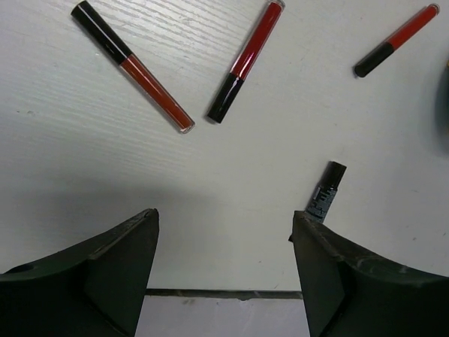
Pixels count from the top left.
Operator: If a scanner moves across this frame left to right, which of the slim red-and-black tube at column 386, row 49 or the black cap at column 84, row 13 gets scanned earlier?
Robot: the black cap
Operator: Would a person facing the camera see the slim red-and-black tube to the left of the black cap at column 84, row 13?
Robot: yes
Operator: Is it false that the slim red-and-black tube is closer to the camera than the black cap at column 84, row 13?
Robot: yes
Operator: Relative to the slim red-and-black tube, does the black cap at column 84, row 13 belong to the background or the foreground of the shot?
Robot: the foreground
